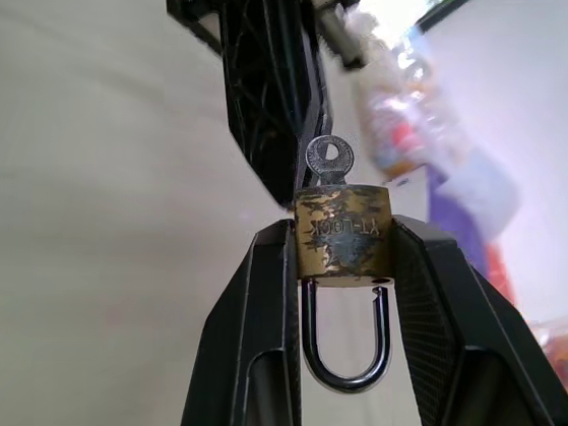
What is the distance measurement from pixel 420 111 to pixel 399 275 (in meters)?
0.53

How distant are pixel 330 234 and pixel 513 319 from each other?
42 mm

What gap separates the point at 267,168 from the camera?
0.12 m

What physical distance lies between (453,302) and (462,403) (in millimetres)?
15

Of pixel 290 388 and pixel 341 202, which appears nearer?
pixel 290 388

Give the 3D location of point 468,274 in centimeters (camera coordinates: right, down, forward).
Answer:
(3.2, 1.0, 6.8)

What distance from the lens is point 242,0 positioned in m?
0.12

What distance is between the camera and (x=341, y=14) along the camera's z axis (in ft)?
0.46

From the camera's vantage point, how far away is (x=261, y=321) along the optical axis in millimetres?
64

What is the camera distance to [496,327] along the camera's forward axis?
60mm

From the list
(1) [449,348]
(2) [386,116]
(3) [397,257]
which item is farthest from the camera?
(2) [386,116]

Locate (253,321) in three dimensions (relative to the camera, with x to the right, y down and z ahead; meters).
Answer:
(-0.005, 0.017, 0.064)

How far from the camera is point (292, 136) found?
115mm

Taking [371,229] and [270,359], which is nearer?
[270,359]

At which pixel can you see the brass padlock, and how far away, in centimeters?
(343,233), 9.3 centimeters

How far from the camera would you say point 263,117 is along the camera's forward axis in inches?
4.65

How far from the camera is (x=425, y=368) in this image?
0.230 feet
